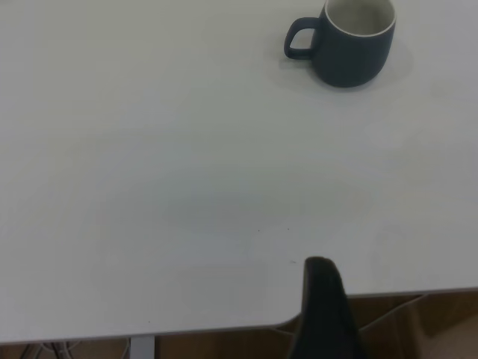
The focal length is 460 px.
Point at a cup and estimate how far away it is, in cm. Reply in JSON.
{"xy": [347, 52], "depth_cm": 51.7}
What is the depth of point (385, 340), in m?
1.164
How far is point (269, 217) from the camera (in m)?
0.495
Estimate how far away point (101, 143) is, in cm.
52.7
